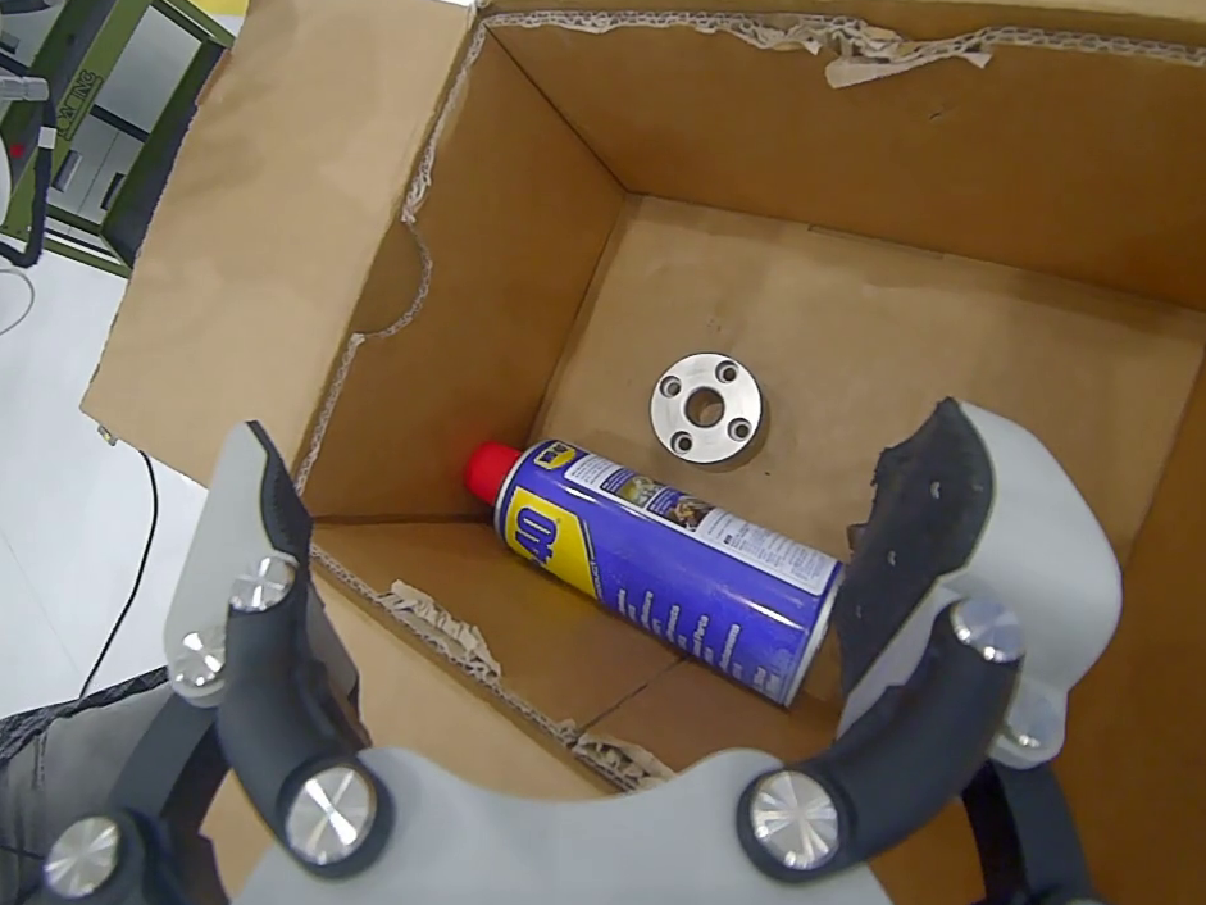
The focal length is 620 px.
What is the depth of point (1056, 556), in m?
0.070
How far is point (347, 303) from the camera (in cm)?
25.1
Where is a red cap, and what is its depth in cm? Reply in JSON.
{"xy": [490, 471], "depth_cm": 33.2}
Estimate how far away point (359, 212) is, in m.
0.251
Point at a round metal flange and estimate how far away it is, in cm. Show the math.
Pixel: (708, 412)
Opposite edges: (649, 409), (765, 409)
Span in the image = 765 - 649 = 116 px
Real span: about 6.0 cm
Distance = focal length * real span / span in the image = 620 * 6.0 / 116 = 32.1 cm
